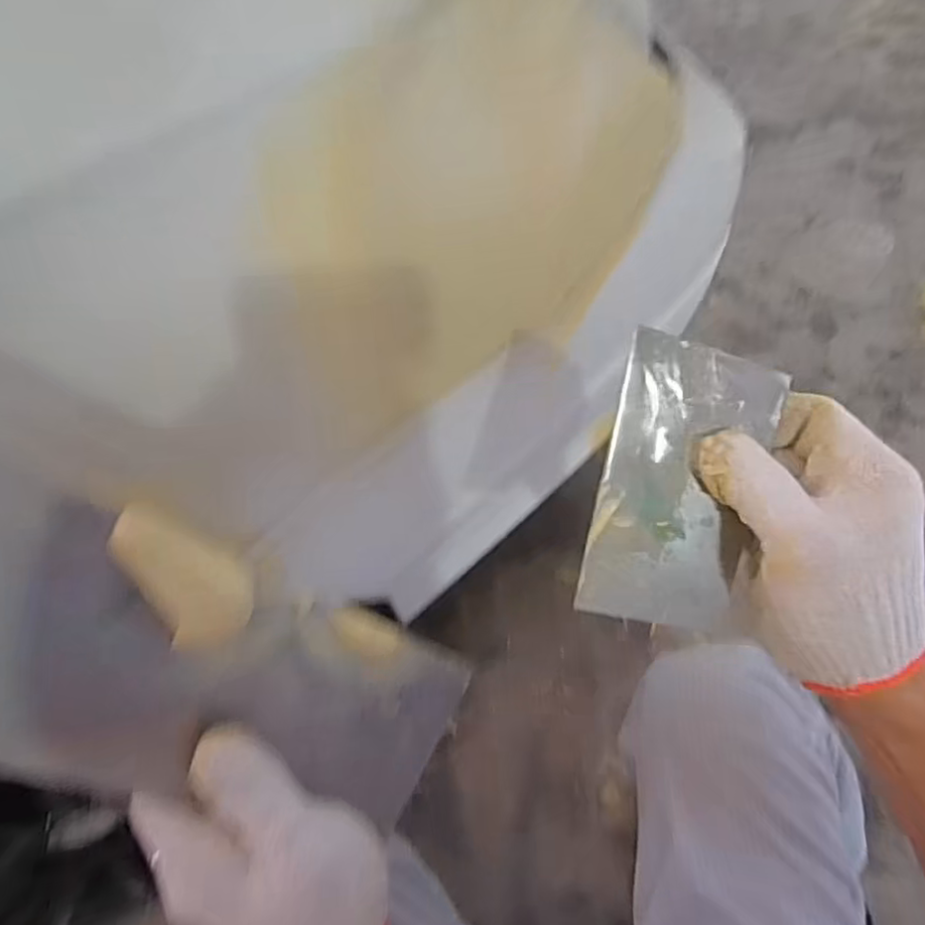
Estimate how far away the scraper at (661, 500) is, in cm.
31.2
